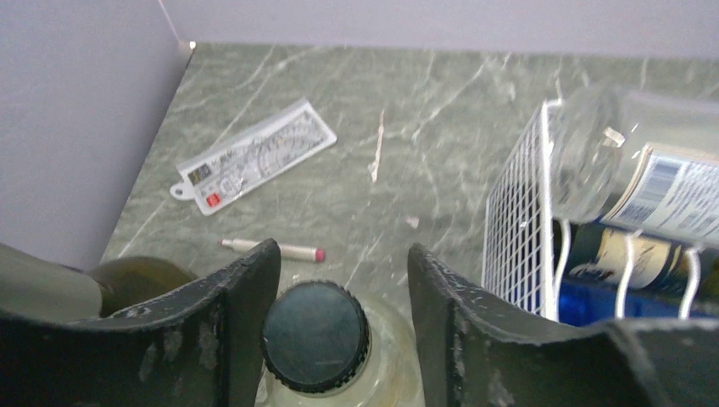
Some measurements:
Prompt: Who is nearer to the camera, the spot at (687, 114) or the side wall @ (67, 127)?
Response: spot at (687, 114)

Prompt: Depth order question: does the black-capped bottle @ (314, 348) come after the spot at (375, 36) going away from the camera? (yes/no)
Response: No.

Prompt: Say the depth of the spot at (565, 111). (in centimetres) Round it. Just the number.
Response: 24

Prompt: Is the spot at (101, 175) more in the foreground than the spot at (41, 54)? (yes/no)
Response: No.

